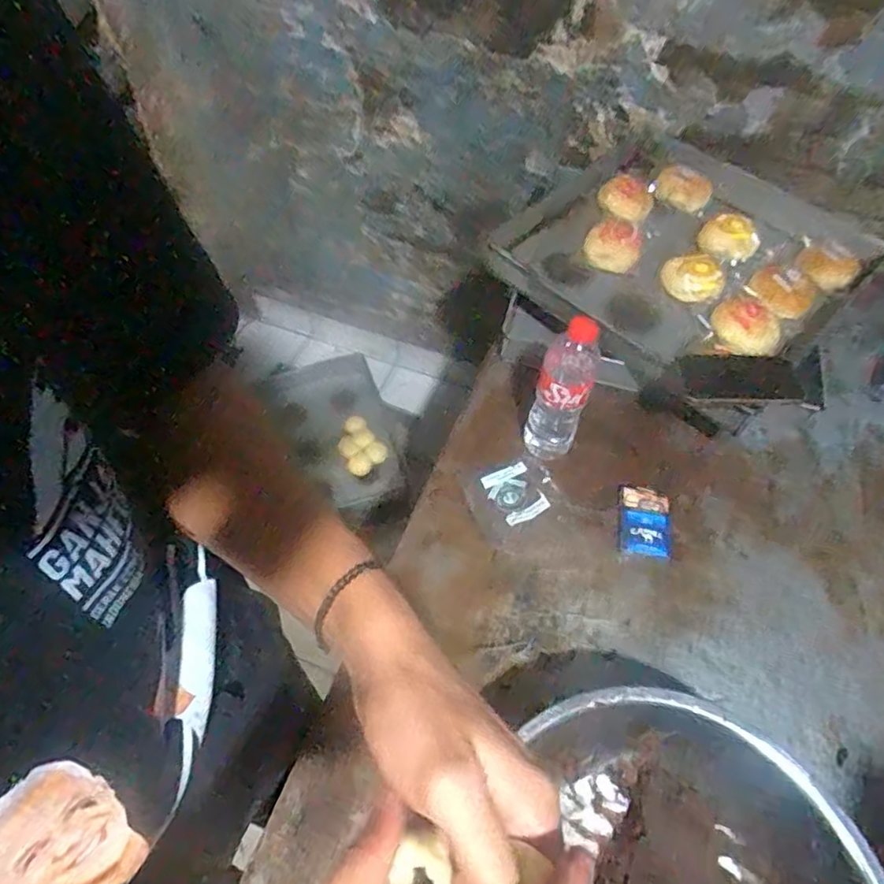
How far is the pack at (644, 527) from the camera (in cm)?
79.0
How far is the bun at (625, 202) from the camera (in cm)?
106.2
